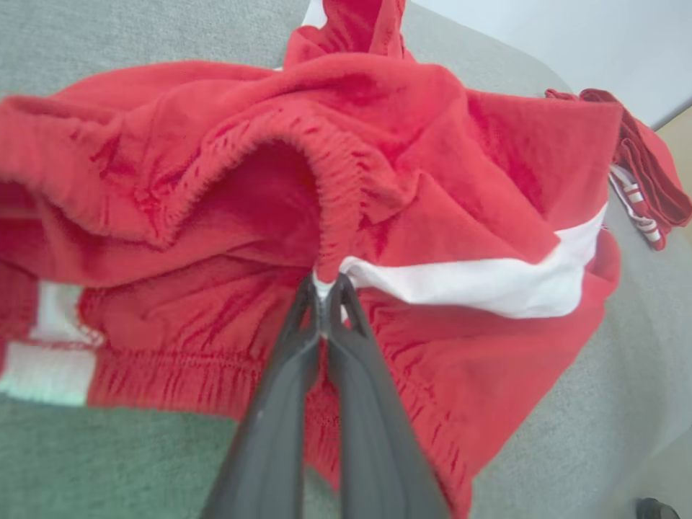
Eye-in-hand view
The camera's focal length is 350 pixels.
how about pixel 204,484, is it farther than 4.6 cm from the camera
(yes/no) yes
Depth order question: does pixel 223,311 come after pixel 136,39 going away from the camera? (yes/no) no
Does the camera see pixel 562,113 at a greater distance than pixel 360,397? (yes/no) yes
